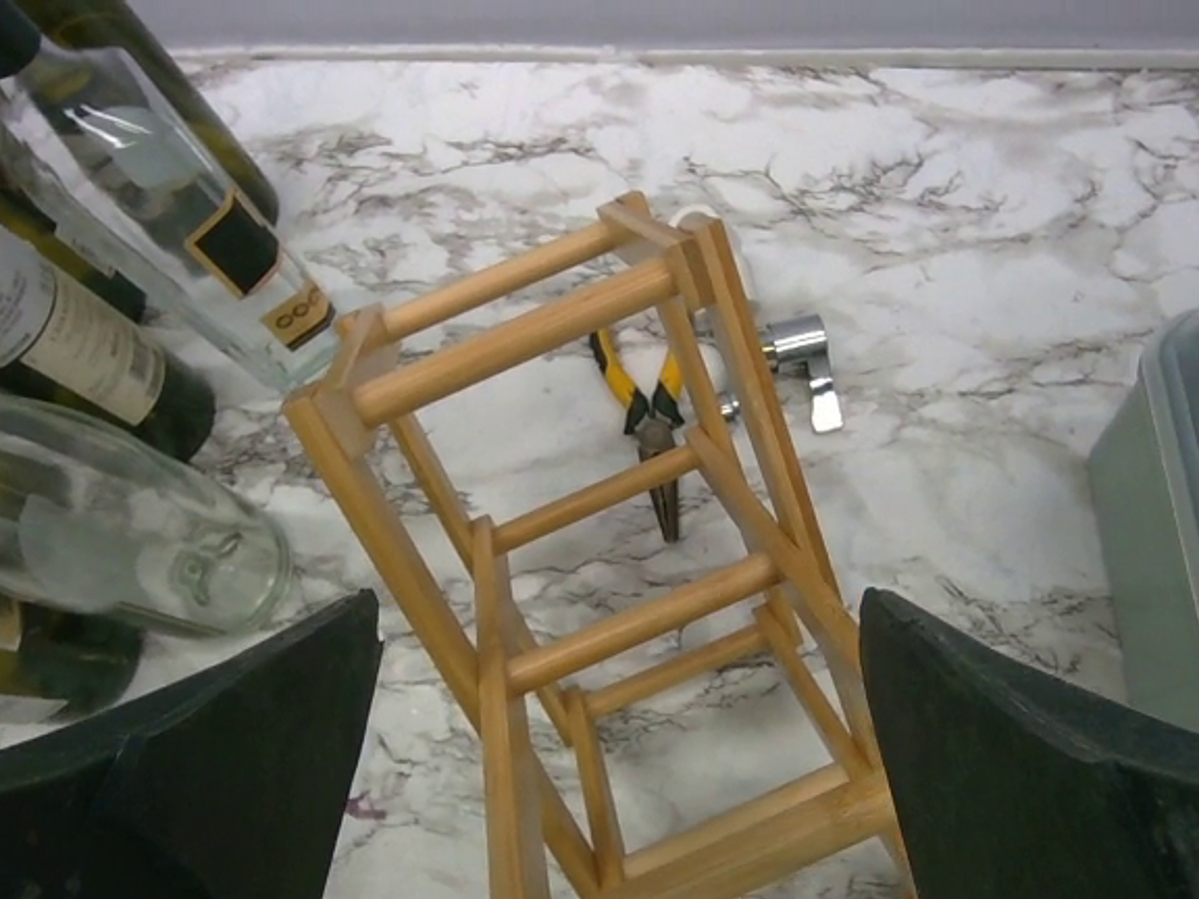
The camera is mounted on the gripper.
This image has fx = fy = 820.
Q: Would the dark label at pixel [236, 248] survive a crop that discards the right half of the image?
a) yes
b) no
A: a
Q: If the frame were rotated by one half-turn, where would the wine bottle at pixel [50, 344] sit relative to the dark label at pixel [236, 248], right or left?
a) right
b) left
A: a
